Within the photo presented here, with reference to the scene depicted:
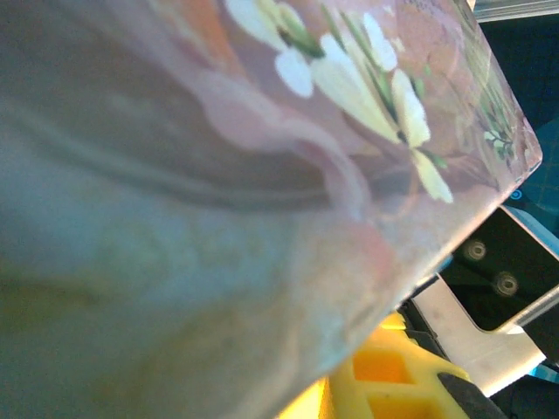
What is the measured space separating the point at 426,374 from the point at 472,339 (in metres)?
0.104

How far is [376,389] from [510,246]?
0.110 m

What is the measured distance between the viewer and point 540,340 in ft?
0.411

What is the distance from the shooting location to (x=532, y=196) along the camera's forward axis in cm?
59.0

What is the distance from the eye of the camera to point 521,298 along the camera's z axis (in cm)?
13.0

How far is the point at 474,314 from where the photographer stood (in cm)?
14.2

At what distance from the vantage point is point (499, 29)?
0.650 metres

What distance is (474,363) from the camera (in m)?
0.141

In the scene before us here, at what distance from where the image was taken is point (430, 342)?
0.145 meters

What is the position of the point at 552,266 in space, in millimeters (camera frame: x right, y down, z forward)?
(100, 21, 124)

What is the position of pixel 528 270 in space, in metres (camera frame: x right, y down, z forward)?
(0.096, 0.023, 0.129)

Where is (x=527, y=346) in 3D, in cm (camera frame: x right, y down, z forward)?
(9.8, 5.4, 13.2)

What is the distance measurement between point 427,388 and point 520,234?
0.105 m

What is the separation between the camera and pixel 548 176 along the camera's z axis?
1.899 ft

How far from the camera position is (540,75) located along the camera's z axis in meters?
0.602
